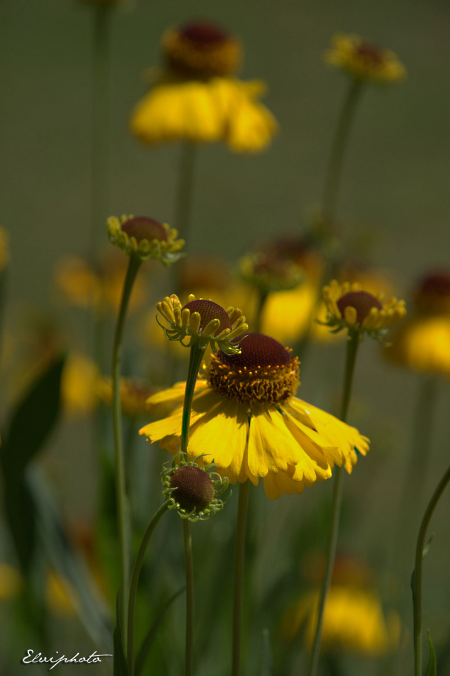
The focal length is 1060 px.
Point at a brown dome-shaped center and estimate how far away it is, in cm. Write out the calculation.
Position in the image: (257, 353)
Edges: (218, 353), (289, 352)
Span in pixels = sqrt((289 - 218)^2 + (353 - 352)^2) = 71 px
Real span ≈ 1.4 cm
Depth = focal length * real span / span in pixels = 1060 * 1.4 / 71 = 20.9 cm
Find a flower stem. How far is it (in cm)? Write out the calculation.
Position in the image: (120, 445)
Edges: (126, 653), (131, 256)
Span in pixels = sqrt((131 - 126)^2 + (653 - 256)^2) = 397 px
Real span ≈ 7.9 cm
Depth = focal length * real span / span in pixels = 1060 * 7.9 / 397 = 21.1 cm
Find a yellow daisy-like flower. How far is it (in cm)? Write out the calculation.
Position in the image: (257, 422)
Edges: (160, 392), (357, 457)
Span in pixels = sqrt((357 - 160)^2 + (457 - 392)^2) = 207 px
Real span ≈ 4.1 cm
Depth = focal length * real span / span in pixels = 1060 * 4.1 / 207 = 21.0 cm
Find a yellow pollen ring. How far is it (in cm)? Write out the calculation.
Position in the image: (255, 382)
Edges: (208, 379), (299, 383)
Span in pixels = sqrt((299 - 208)^2 + (383 - 379)^2) = 91 px
Real span ≈ 1.8 cm
Depth = focal length * real span / span in pixels = 1060 * 1.8 / 91 = 21.0 cm
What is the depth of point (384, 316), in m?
0.21
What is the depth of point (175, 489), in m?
0.18
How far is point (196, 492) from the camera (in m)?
0.18
